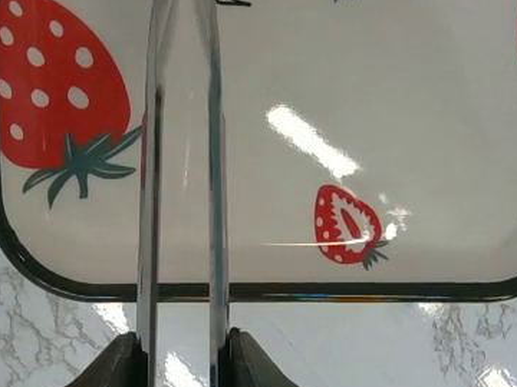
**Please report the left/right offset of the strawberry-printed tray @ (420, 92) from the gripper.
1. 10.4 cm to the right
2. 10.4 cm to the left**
1

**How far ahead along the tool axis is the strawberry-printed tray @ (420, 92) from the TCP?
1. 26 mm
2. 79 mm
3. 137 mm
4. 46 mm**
3

